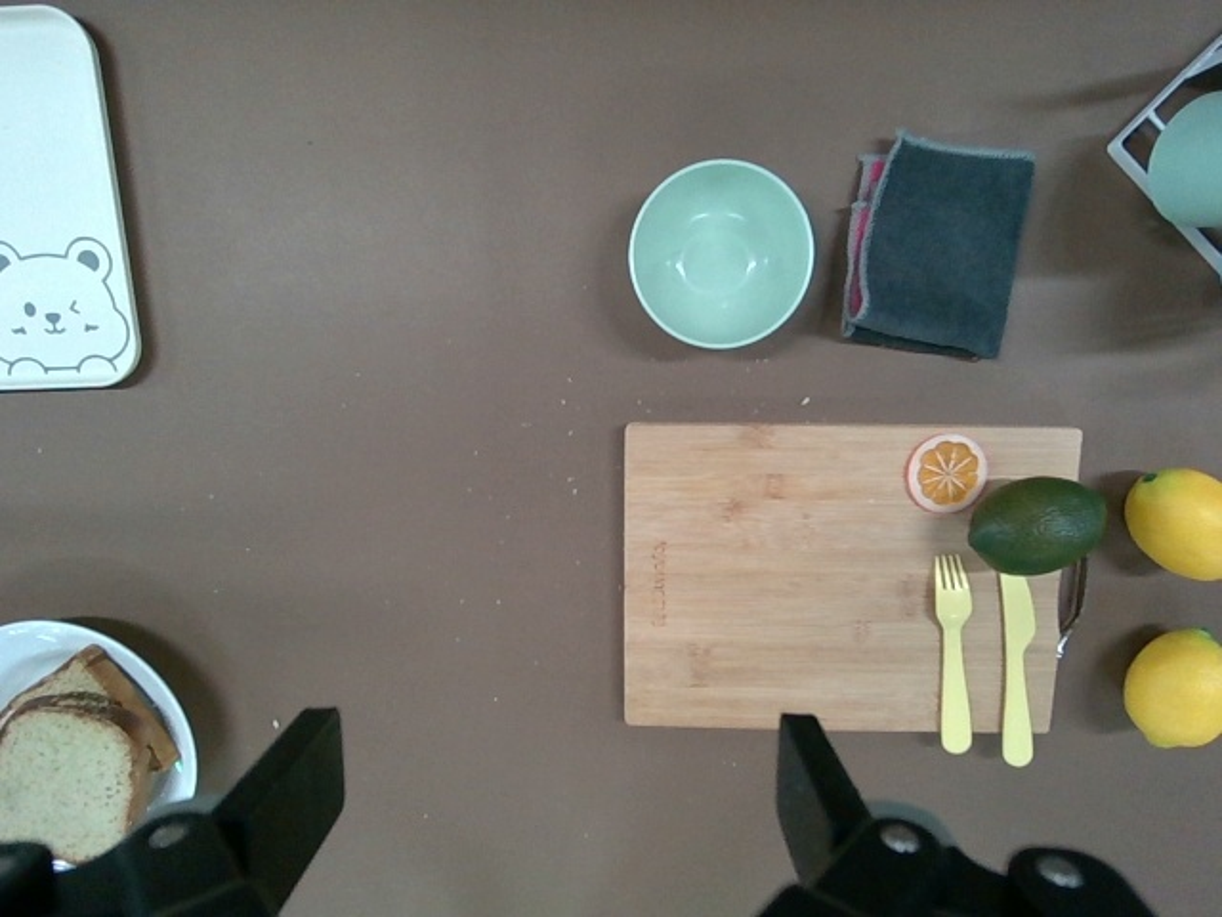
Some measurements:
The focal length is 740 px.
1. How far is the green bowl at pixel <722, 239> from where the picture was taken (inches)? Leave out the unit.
20.3
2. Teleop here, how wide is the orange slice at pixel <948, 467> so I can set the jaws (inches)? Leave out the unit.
2.2
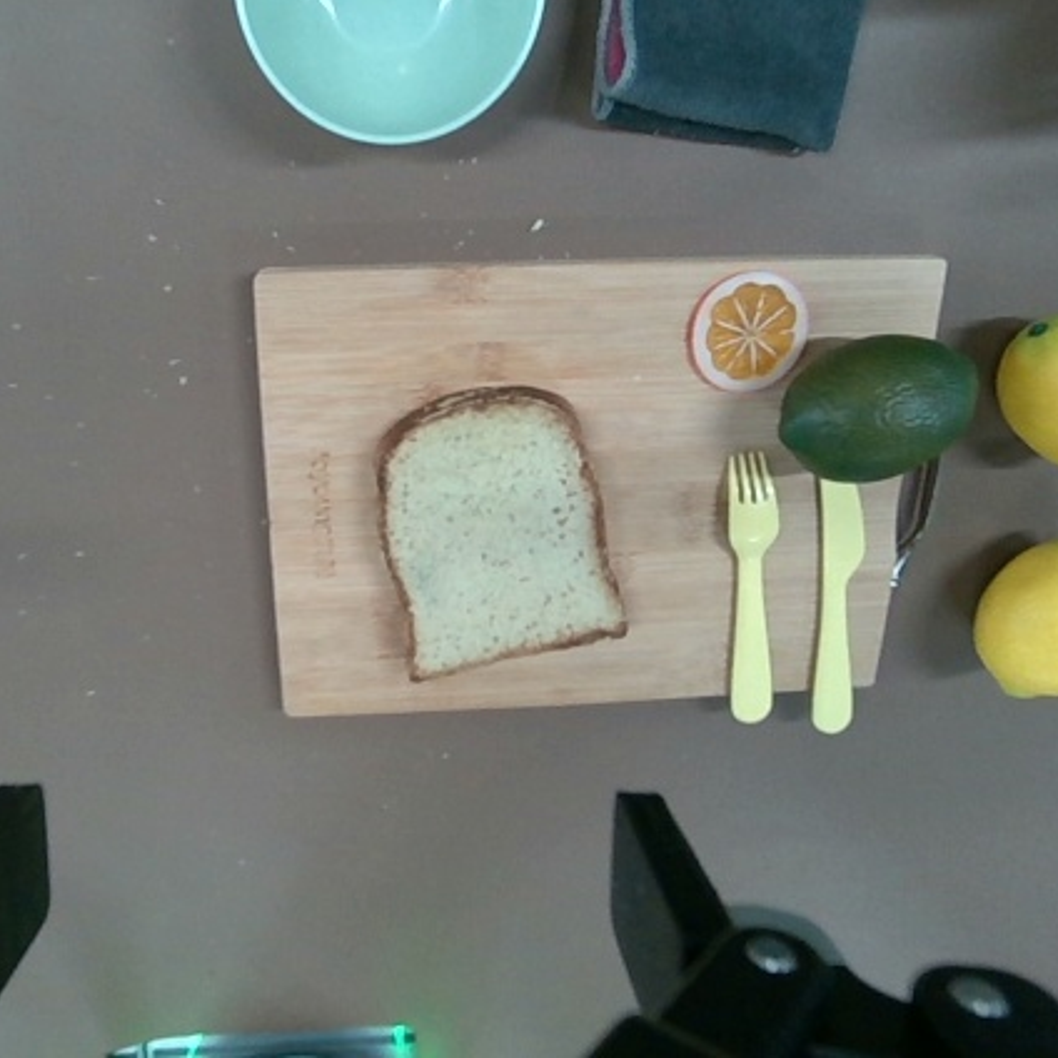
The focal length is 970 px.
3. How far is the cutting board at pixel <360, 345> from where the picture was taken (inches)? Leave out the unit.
17.9
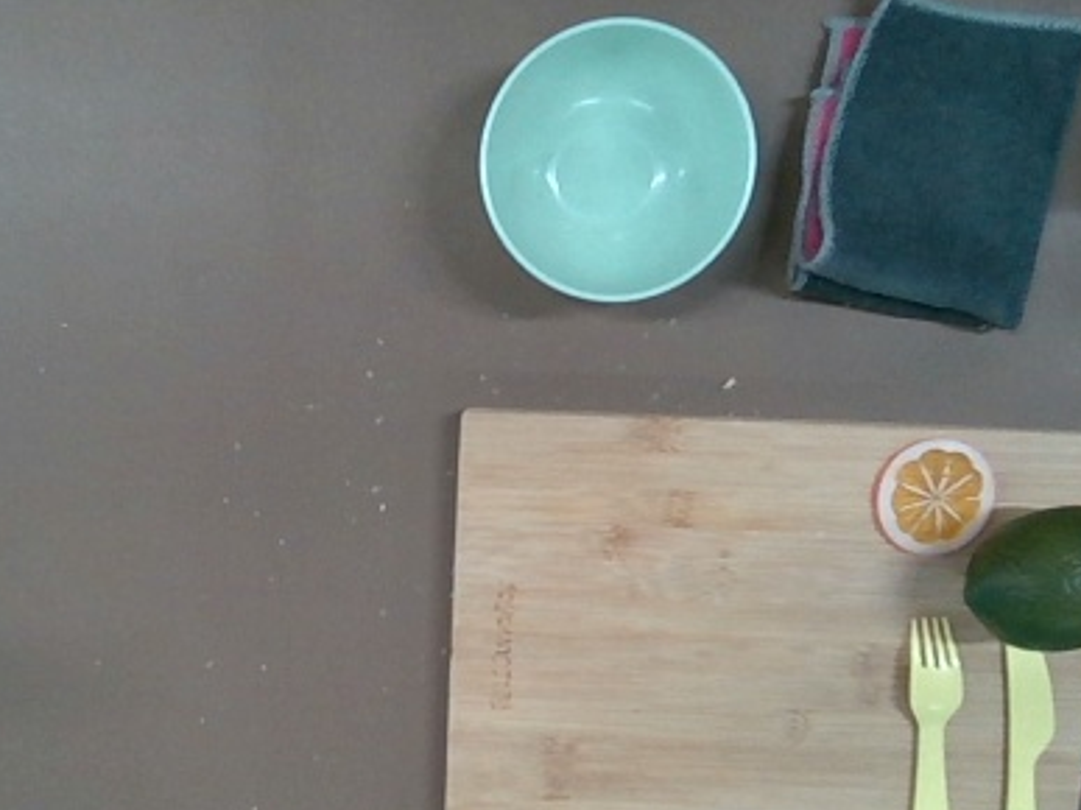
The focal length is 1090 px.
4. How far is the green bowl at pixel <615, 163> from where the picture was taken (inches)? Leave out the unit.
20.0
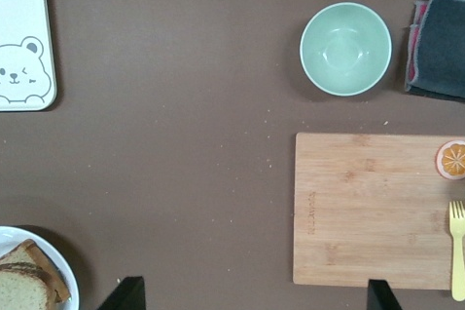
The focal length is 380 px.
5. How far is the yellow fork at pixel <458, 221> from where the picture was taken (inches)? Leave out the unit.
21.6
